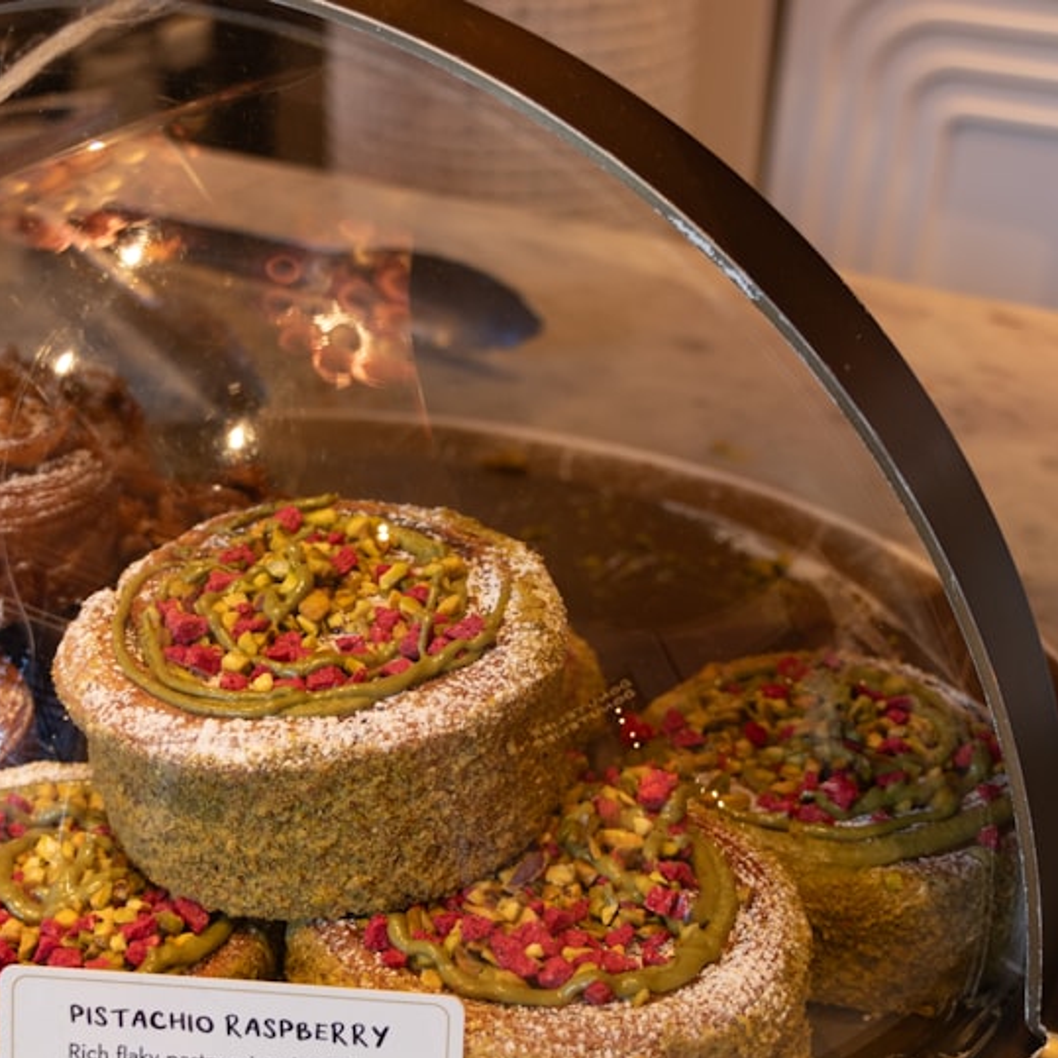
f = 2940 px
Query: how far away is the pistachio raspberry pastry at (326, 703) from the surface at (309, 786)
Use inches.
Result: ~0.6 inches
Query: I want to know how far the surface at (332, 935) is from the camera. Use inches.
Result: ~21.3 inches
Query: I want to know how far the surface at (458, 815) is from the camera. Use inches.
Result: ~21.2 inches
